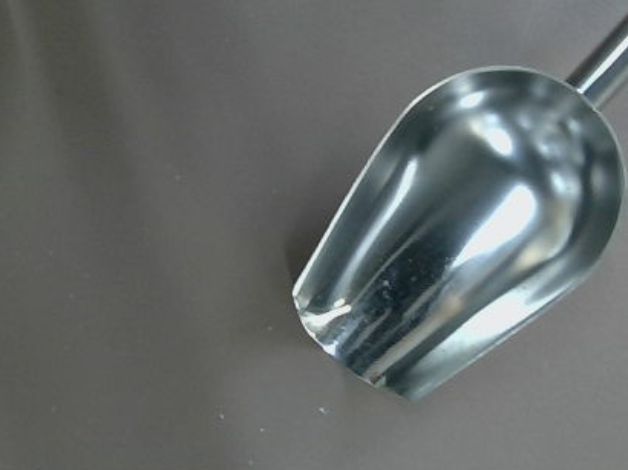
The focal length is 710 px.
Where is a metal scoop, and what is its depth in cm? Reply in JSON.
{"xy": [478, 216], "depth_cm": 28.5}
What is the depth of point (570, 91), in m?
0.268
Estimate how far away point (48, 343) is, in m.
0.303
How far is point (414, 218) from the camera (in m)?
0.284
